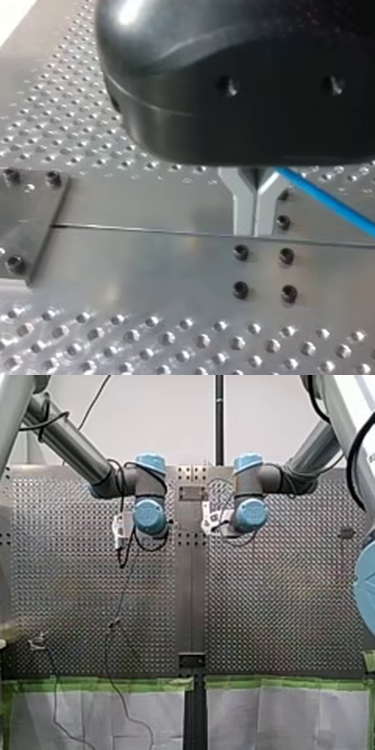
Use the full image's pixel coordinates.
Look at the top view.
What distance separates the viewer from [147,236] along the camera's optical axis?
1.067 feet

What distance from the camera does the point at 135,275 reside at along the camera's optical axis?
30.2cm

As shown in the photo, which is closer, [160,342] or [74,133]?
[160,342]

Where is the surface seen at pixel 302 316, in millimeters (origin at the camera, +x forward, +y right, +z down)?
(279, 69, 77)

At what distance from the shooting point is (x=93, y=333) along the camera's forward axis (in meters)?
0.273

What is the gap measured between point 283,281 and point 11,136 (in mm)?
254

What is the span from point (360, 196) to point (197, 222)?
5.01 inches

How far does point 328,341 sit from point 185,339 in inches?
3.26

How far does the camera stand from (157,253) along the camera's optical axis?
314mm

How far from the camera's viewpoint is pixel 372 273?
0.988ft

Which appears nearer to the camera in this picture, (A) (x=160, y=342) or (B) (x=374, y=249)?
(A) (x=160, y=342)

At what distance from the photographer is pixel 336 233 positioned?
1.070 ft

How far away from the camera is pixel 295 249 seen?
1.039 feet

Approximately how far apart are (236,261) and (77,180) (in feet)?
0.459

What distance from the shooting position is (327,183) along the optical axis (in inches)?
14.34

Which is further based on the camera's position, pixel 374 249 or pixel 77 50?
pixel 77 50

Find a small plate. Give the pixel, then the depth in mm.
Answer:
(8, 227), 327 mm

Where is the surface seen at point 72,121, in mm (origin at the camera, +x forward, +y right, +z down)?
(422, -99, -57)
